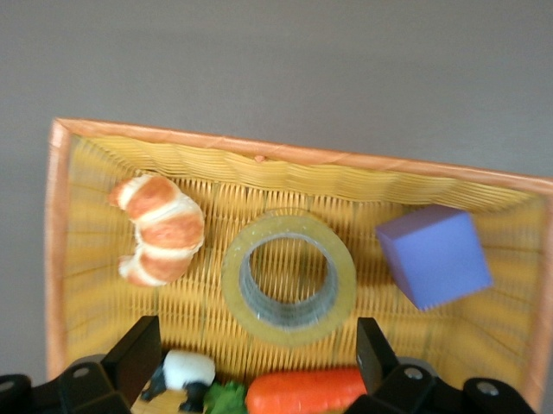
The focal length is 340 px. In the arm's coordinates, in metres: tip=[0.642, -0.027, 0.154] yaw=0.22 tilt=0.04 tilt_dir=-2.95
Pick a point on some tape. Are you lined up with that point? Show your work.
Tape: pixel (289, 278)
Spot straight below the gripper: (274, 260)
Error right in the picture ≈ 0.014 m
Error up in the picture ≈ -0.019 m
Picture right, in the arm's axes = (cos(yaw), sin(yaw)) = (cos(0.22), sin(0.22)) = (0.976, 0.218)
Picture up, in the arm's axes = (-sin(yaw), cos(yaw)) = (-0.218, 0.976)
Move = error right * picture right + error up * picture up = 0.014 * (0.976, 0.218) + (-0.019) * (-0.218, 0.976) = (0.018, -0.015) m
New position = tip + move = (0.642, -0.027) + (0.018, -0.015) = (0.660, -0.042) m
Distance to move = sqrt(0.018^2 + (-0.015)^2) = 0.023 m
Lined up (within 0.02 m)? 0.023 >= 0.02, so no
